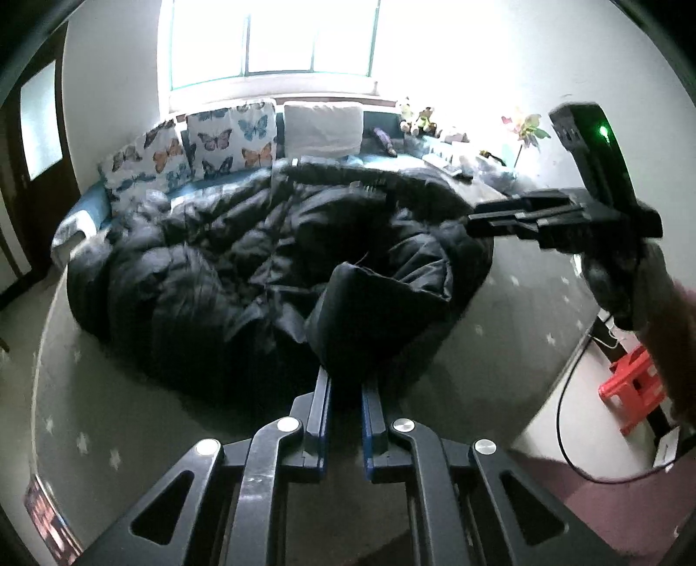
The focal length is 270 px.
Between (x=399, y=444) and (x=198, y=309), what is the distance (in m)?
0.18

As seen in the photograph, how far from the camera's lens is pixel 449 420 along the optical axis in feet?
0.82

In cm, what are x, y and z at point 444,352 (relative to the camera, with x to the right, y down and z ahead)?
(12.4, 6.2, 31.5)

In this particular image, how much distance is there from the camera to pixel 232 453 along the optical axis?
0.07 meters

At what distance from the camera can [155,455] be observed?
0.20 m

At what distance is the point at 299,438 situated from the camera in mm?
75

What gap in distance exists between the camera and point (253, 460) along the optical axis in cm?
6.0

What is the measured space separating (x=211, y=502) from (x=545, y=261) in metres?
0.70

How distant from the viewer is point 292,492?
0.20 meters

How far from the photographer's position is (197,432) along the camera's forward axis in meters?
0.22

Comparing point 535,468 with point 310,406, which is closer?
point 310,406

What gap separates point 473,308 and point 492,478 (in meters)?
0.35

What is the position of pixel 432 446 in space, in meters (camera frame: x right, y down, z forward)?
(0.025, 0.042, 0.067)

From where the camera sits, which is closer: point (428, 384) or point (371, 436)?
point (371, 436)

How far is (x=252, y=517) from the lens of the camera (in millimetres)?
42

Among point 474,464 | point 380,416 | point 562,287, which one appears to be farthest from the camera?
point 562,287

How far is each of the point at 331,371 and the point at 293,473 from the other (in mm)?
48
